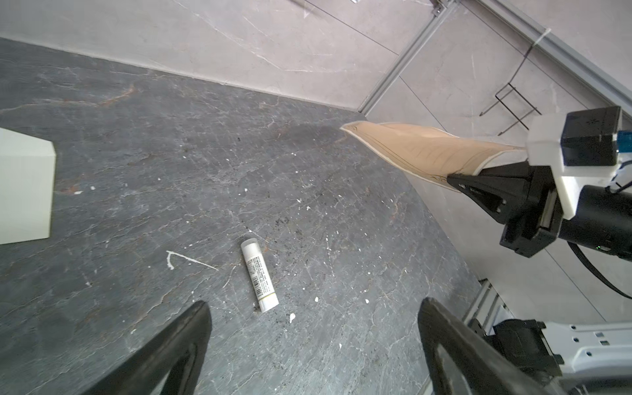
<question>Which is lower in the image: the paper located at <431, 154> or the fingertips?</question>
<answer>The fingertips are lower in the image.</answer>
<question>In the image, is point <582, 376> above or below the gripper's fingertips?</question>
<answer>Point <582, 376> appears below the gripper's fingertips in the image.</answer>
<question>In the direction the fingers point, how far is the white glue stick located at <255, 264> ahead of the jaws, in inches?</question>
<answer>7.1 inches or so.</answer>
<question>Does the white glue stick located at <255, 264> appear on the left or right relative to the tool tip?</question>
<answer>The answer is left.</answer>
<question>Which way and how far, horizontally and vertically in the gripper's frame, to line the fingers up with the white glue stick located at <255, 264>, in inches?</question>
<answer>Go 3.3 inches to the left and 5.9 inches down.</answer>
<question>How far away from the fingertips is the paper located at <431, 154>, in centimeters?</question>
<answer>Looks like 28.1 centimeters.</answer>
